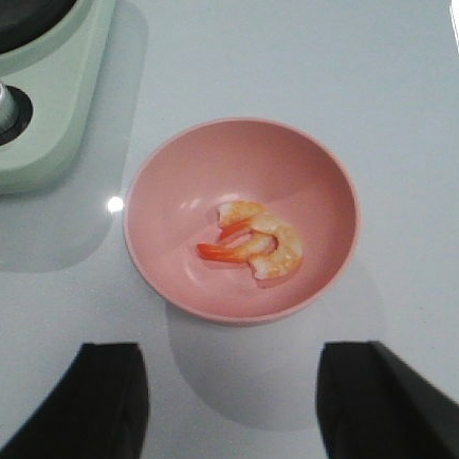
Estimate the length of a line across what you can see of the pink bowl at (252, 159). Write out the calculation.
Real size ~ 12.7 cm
Opposite edges: (154, 154), (329, 286)
Size in pixels = sqrt((329 - 154)**2 + (286 - 154)**2) = 219 px
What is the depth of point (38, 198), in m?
0.38
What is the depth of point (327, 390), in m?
0.10
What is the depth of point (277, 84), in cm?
41.6
